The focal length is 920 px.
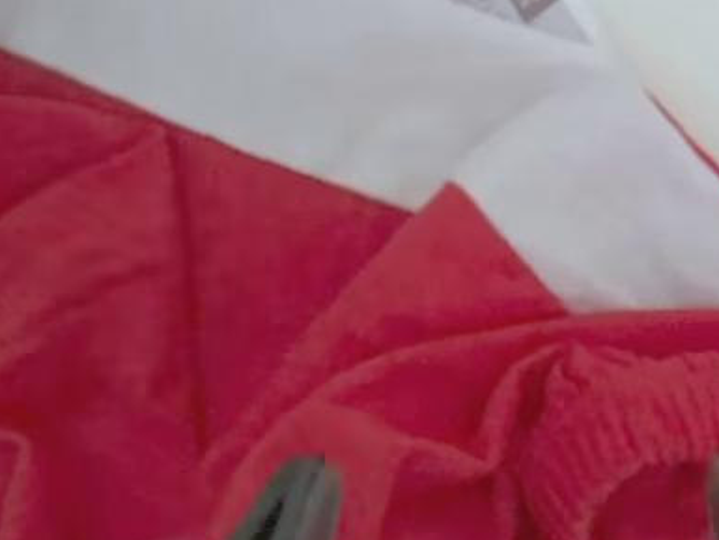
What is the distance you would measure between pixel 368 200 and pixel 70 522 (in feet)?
0.235

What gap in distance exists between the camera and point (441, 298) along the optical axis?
14.1cm

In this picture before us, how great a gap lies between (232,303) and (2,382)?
38mm

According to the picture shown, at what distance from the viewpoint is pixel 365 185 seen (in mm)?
160

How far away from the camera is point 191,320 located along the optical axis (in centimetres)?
16.1

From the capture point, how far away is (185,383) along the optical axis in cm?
15.9

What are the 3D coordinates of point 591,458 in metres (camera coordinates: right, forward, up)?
(0.032, 0.123, -0.026)

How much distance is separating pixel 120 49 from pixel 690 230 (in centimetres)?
9.6

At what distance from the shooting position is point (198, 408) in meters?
0.159

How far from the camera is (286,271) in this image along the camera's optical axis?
15.9cm

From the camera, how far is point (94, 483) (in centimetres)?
15.3

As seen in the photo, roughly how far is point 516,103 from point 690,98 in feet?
0.129

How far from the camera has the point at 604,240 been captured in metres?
0.141

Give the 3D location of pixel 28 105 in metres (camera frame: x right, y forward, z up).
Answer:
(-0.051, 0.158, 0.025)

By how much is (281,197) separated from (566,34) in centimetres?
5.7

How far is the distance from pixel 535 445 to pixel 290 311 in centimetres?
5.0

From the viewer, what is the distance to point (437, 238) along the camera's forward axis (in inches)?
5.66

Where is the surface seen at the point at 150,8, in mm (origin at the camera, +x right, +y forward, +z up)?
(-32, 159, 41)
